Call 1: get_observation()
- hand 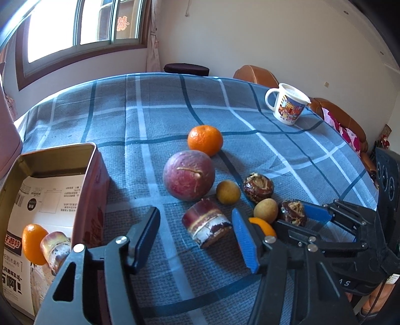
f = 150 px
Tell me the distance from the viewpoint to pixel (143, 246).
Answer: 7.3 cm
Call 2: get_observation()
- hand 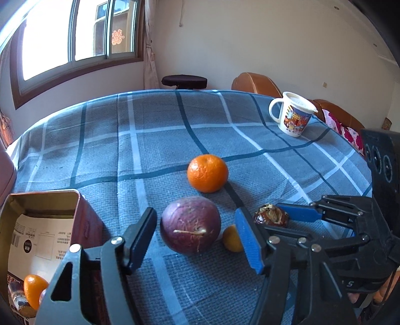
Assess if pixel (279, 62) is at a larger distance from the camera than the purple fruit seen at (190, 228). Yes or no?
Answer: yes
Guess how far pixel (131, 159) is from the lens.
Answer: 21.3 cm
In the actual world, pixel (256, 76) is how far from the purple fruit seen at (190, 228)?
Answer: 149.6 cm
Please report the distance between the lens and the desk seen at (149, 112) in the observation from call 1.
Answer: 26.3 cm
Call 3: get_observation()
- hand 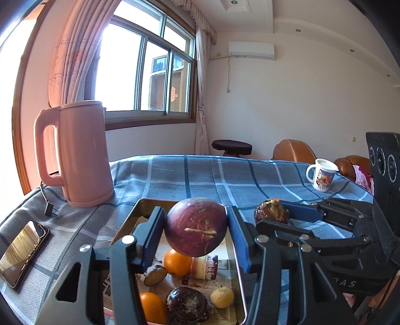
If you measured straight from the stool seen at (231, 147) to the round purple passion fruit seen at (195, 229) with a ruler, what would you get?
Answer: 205.9 cm
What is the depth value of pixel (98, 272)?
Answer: 5.8 cm
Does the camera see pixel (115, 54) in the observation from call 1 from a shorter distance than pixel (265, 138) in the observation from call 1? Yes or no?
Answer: no
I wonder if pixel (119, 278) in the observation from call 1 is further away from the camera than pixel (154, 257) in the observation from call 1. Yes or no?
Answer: no
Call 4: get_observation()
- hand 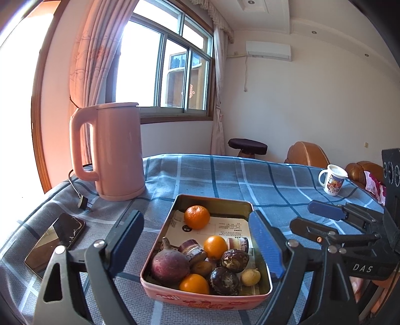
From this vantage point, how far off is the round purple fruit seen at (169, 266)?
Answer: 14.6 cm
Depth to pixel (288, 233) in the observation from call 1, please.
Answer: 12.0 cm
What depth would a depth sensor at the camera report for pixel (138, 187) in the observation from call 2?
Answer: 17.6 cm
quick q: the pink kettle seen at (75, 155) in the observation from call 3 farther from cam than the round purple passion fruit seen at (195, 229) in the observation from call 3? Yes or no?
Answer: yes
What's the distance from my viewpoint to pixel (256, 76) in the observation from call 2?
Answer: 113.9 cm
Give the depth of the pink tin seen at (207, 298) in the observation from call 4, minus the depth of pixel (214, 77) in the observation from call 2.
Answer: -189.7 cm
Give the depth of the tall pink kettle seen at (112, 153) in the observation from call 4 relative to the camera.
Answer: 30.4 cm
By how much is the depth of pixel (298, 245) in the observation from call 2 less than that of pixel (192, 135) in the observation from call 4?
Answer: 194.5 cm
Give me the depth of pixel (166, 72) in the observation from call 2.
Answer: 201.0 cm
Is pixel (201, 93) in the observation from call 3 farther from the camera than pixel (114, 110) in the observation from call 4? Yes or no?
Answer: yes
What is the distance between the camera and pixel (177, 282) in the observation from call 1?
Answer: 9.9 cm
